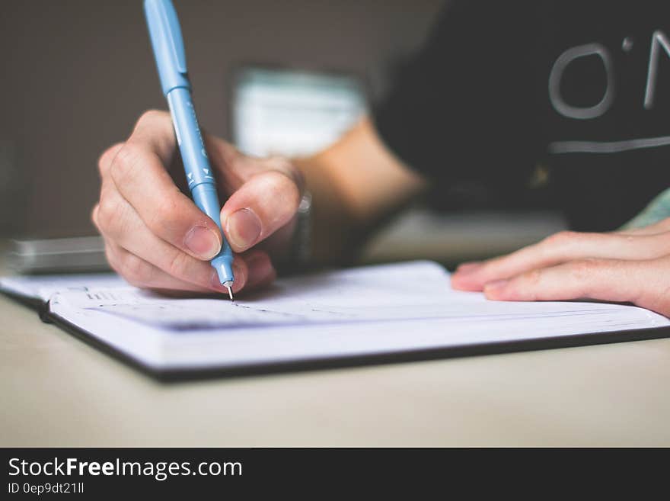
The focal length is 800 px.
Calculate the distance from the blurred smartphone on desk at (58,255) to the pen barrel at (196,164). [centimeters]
Approx. 16.4 centimeters

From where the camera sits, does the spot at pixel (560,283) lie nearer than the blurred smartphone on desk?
Yep

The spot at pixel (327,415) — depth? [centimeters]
Approx. 21.7 centimeters

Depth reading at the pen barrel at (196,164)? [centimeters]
Approx. 30.9 centimeters

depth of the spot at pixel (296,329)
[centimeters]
Approx. 23.9 centimeters

